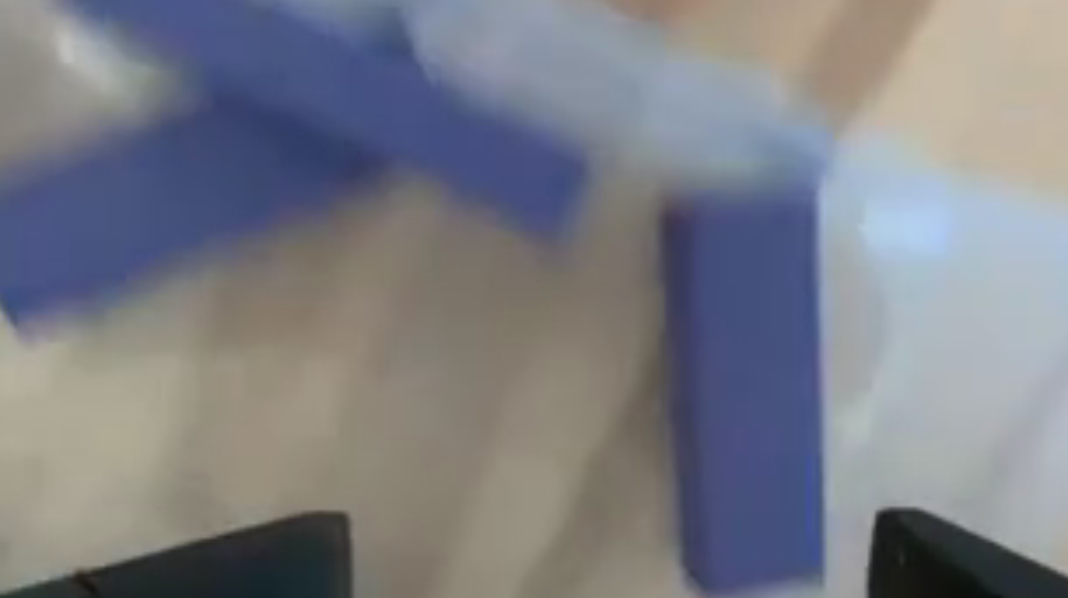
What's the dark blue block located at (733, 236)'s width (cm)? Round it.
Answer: My estimate is 3 cm.
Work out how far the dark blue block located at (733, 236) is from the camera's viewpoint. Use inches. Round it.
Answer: Estimated at 8 in.
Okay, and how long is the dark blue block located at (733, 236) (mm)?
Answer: 75 mm, roughly.
